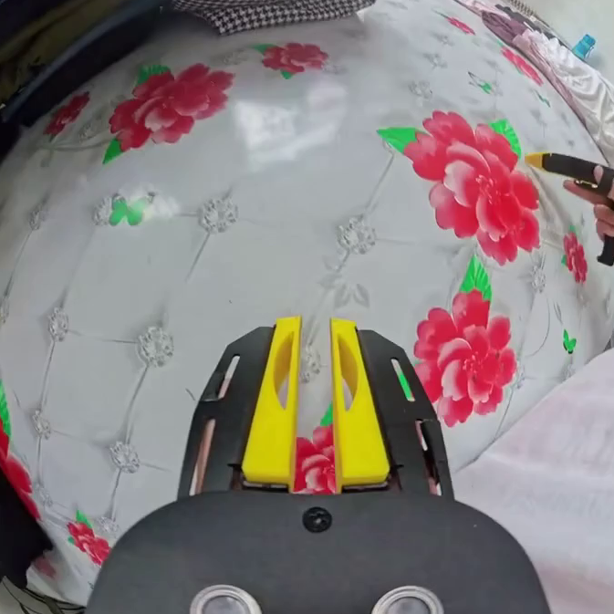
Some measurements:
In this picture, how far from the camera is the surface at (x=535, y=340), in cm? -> Approximately 21.4 centimeters.
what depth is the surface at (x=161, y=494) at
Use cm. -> 17.3 centimeters, roughly.
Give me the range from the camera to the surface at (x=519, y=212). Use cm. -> Somewhere near 22.6 centimeters.
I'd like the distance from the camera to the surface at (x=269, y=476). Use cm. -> 5.8 centimeters from the camera.
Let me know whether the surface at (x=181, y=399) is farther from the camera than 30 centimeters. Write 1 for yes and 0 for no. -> 0
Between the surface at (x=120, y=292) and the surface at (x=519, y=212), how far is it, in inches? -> Roughly 16.5 inches.
